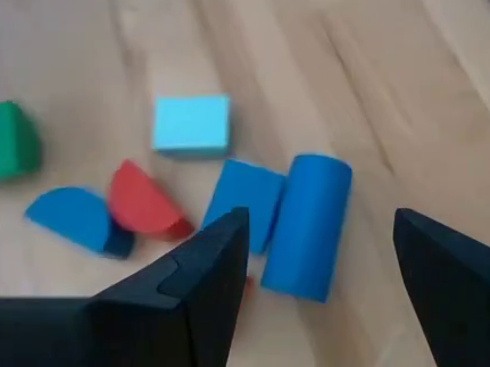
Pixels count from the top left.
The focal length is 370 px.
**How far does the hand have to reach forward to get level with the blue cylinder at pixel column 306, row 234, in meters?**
0.039 m.

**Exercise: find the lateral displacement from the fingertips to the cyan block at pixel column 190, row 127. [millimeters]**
58 mm left.

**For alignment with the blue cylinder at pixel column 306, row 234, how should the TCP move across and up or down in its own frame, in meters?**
0.003 m left / 0.024 m down.

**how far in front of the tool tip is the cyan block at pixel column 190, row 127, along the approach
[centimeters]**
7.9 cm.

